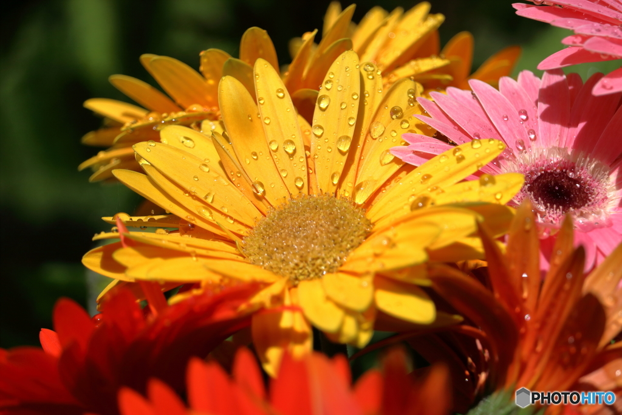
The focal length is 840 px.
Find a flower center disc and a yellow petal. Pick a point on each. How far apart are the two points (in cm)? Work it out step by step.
Flower center disc: at (307, 237), depth ≈ 18.7 cm
Yellow petal: at (336, 121), depth ≈ 19.6 cm
Gap in the image plane ≈ 2.8 cm
Depth gap = 19.6 − 18.7 = 0.9 cm
Total distance = √(gap in the image plane² + depth gap²) = √(2.8² + 0.9²) = 2.9 cm
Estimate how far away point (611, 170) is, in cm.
19.8
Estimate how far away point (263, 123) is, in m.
0.197
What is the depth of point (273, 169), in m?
0.201
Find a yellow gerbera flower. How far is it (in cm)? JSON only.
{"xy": [307, 209], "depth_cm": 19.6}
